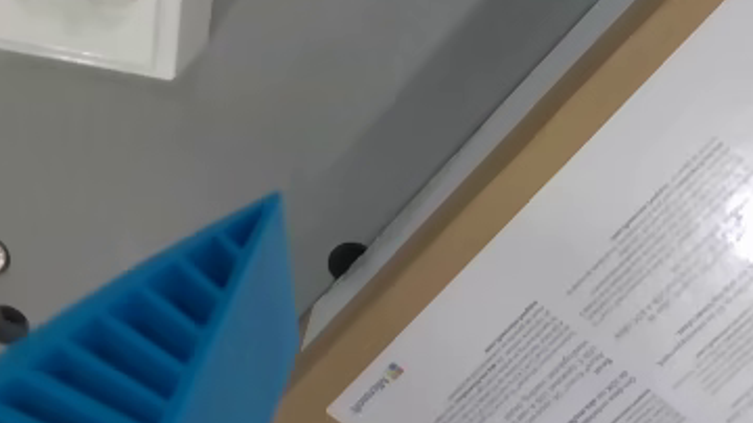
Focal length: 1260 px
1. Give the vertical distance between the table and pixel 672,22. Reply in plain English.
It's 6.0cm up.
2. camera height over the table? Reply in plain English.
It's 42.4cm up.
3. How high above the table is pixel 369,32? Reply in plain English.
Its height is 0.0cm.
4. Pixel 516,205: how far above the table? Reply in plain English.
It's 6.0cm up.
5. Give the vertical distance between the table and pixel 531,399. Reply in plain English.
Its height is 6.1cm.
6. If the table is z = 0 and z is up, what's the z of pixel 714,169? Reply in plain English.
It's 6.1cm up.
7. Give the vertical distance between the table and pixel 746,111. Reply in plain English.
Its height is 6.1cm.
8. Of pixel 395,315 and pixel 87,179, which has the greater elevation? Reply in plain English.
Pixel 395,315 is higher.
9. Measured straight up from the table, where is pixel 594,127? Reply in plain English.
It's 6.0cm up.
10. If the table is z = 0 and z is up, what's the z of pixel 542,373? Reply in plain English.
Its height is 6.1cm.
